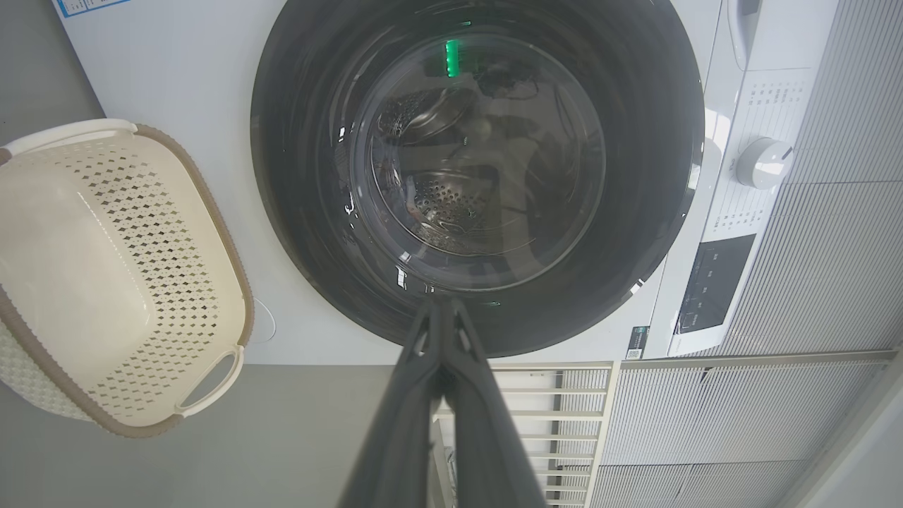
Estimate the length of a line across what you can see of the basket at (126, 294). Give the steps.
Actual size ≈ 29.7 cm
Edge pixels: (126, 121), (126, 435)
Size in the image = 435 - 121 = 314 px
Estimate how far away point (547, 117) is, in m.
0.37
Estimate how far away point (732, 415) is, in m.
0.80
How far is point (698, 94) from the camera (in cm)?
30.4
